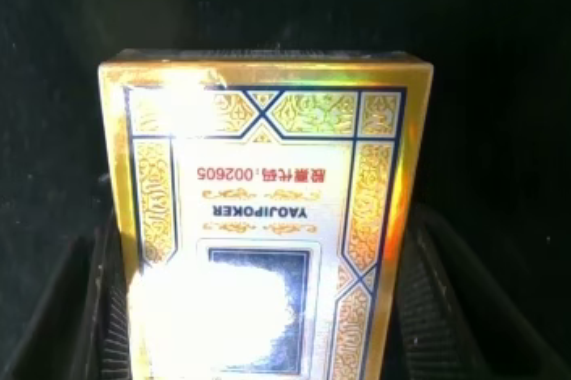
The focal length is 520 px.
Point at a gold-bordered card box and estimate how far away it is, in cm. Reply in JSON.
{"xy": [264, 138], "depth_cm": 9.4}
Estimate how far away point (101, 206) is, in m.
0.126
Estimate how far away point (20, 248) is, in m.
0.133
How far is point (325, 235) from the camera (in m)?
0.103
